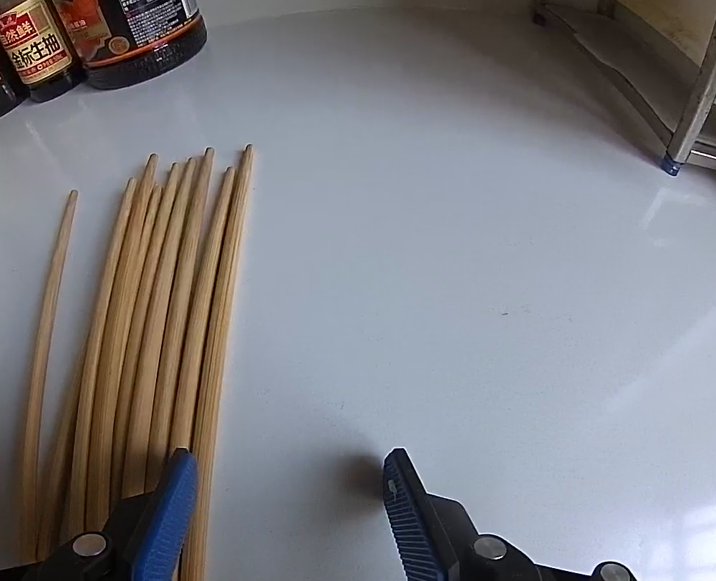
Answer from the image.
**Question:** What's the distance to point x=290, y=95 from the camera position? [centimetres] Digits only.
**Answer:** 23.8

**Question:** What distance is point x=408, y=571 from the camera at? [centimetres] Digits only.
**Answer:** 8.6

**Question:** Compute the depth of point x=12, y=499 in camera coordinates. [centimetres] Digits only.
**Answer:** 10.8

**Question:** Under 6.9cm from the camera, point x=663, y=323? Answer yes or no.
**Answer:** No.

